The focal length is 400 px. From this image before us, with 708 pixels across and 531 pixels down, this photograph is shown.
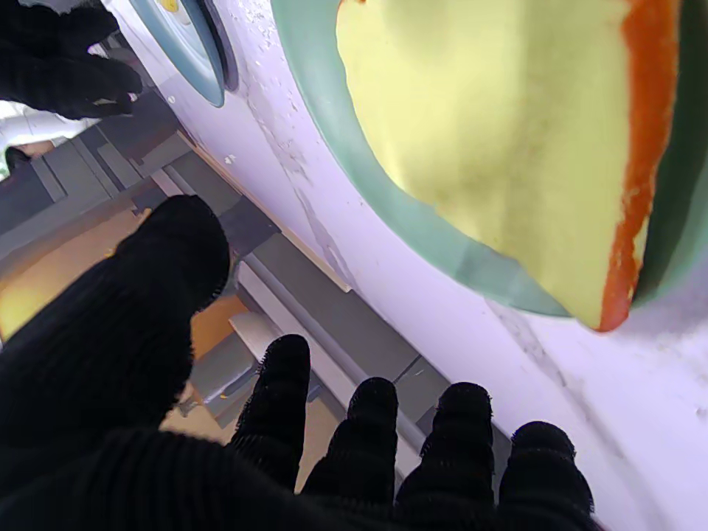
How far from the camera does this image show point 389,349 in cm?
49.5

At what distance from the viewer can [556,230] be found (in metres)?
0.119

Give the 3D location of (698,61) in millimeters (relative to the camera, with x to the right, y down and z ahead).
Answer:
(62, -37, 73)

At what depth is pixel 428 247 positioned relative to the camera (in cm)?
21.8

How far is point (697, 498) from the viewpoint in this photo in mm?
195

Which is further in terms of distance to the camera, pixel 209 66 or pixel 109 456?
pixel 209 66

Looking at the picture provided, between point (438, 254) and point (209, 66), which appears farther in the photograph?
point (209, 66)

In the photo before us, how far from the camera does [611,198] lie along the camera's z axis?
3.77 inches

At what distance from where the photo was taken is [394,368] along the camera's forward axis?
47.8 centimetres

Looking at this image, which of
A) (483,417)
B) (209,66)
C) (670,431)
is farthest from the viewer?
(209,66)

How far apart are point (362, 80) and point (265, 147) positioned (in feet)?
1.014

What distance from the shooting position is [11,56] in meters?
0.185

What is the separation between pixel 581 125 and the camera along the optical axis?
0.304 feet

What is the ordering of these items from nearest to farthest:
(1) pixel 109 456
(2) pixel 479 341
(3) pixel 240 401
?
(1) pixel 109 456, (2) pixel 479 341, (3) pixel 240 401

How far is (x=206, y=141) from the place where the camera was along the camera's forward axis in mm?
763

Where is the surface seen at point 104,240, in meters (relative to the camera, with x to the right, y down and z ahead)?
(-0.432, -0.044, 0.689)

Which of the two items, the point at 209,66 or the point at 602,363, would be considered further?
the point at 209,66

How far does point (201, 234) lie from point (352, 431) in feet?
0.257

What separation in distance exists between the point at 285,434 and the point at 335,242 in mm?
361

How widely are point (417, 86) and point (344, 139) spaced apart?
77mm

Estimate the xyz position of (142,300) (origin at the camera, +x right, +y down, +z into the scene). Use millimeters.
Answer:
(-35, 6, 66)

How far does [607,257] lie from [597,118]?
1.50 inches

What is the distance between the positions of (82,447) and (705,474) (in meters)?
0.241
